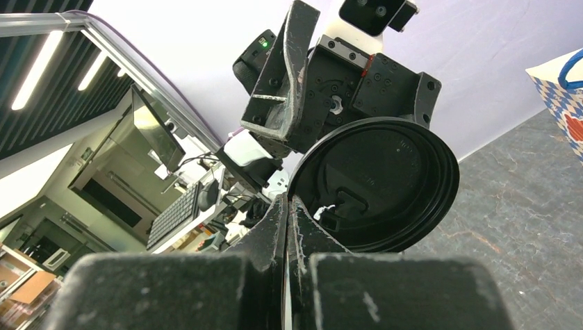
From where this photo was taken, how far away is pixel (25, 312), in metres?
3.374
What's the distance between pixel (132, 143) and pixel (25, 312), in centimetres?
254.1
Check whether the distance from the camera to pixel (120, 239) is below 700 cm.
Yes.
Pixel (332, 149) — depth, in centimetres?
15.1
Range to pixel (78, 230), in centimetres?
478.5
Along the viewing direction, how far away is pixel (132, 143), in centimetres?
484.3
